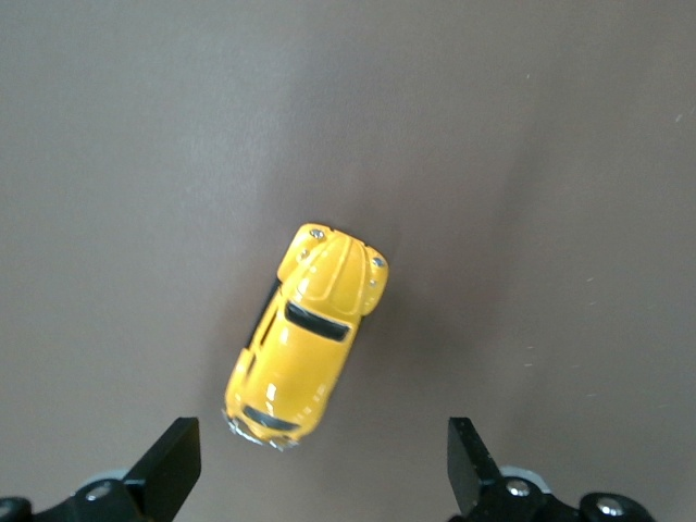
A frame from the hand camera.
To be level with the yellow beetle car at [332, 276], the gripper must still advance 2.3 cm.
Aligning the claw with the yellow beetle car in the tool frame takes 0.2 cm to the right and 5.6 cm up.
